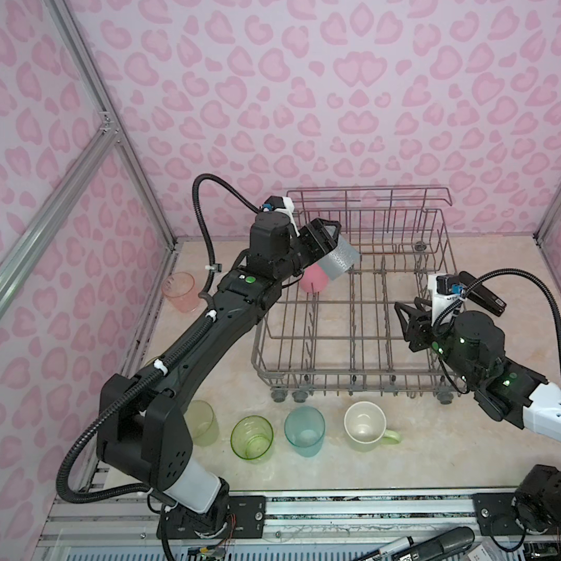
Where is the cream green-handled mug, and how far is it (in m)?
(365, 429), 0.844 m
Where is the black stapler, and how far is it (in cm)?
(488, 297), 103.7 cm
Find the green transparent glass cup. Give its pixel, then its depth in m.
(252, 438), 0.842 m
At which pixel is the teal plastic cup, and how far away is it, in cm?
(305, 428), 85.3 cm
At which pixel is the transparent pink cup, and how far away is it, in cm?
(188, 297), 103.0 cm
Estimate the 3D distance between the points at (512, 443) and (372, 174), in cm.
74.3
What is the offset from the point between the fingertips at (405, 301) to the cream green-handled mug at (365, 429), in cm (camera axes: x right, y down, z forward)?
-7.3, 28.2, 7.0
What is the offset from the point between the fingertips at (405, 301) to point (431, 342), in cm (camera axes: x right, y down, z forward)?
2.9, 6.3, -9.6
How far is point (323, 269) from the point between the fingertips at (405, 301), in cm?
17.5
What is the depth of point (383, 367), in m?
0.916
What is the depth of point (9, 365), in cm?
67.8
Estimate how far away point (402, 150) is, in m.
1.039
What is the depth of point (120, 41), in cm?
83.0
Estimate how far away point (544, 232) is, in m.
1.234
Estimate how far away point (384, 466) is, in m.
0.809
